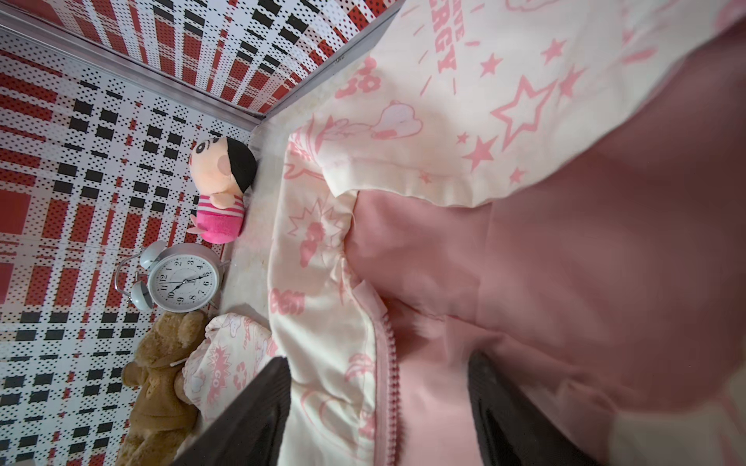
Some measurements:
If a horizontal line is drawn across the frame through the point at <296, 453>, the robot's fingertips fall above it.
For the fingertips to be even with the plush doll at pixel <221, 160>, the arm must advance 36 centimeters.
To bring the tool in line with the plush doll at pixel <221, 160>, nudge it left.
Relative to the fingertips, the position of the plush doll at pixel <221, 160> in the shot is higher.
